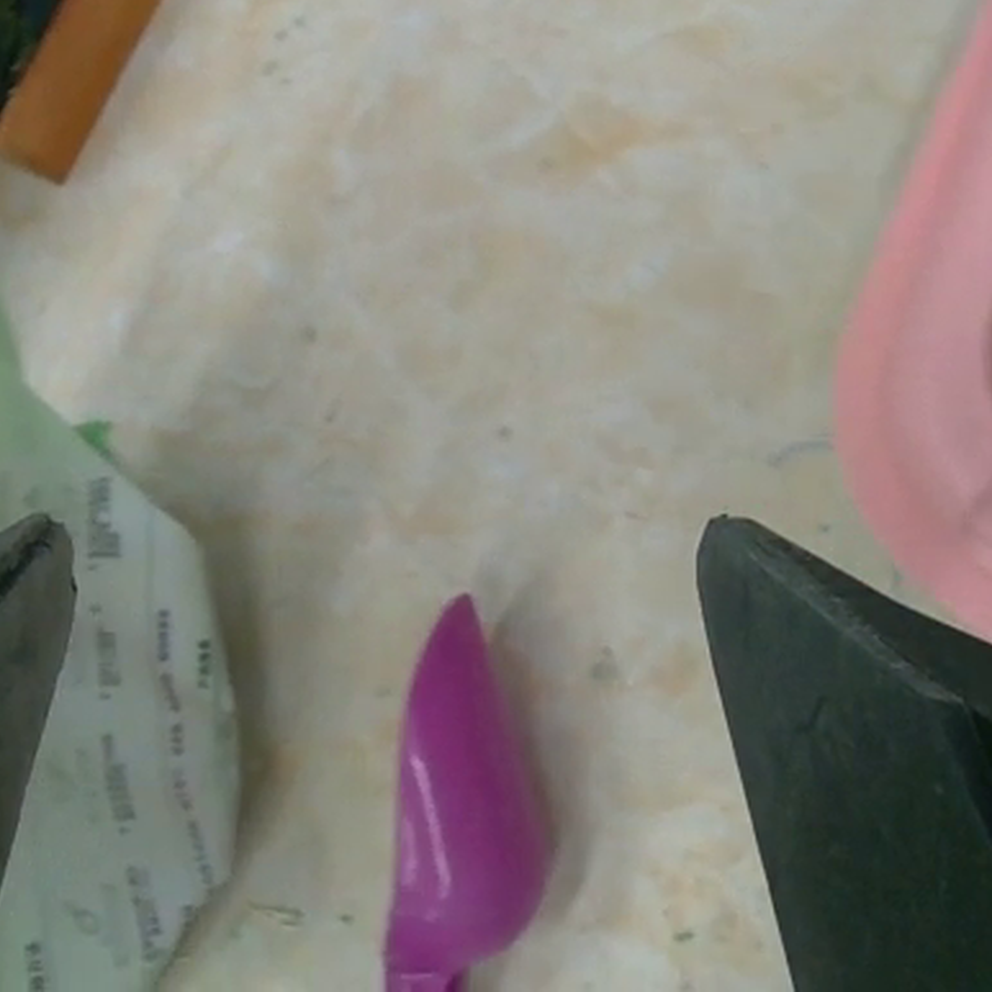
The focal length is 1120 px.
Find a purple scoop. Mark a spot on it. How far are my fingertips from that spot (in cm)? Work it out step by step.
Where the fingertips would meet: at (392, 536), depth ≈ 14.9 cm
Purple scoop: at (471, 813), depth ≈ 34.6 cm
Ahead = object depth − fingertip depth = 34.6 − 14.9 = 19.7 cm
Right of the fingertips ≈ 1.9 cm
Down from the fingertips ≈ 11.4 cm
Total distance = √(ahead² + right² + down²) = √(19.7² + 1.9² + 11.4²) = 22.8 cm
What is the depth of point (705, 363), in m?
0.403
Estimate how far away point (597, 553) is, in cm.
40.3
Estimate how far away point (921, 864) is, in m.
0.087
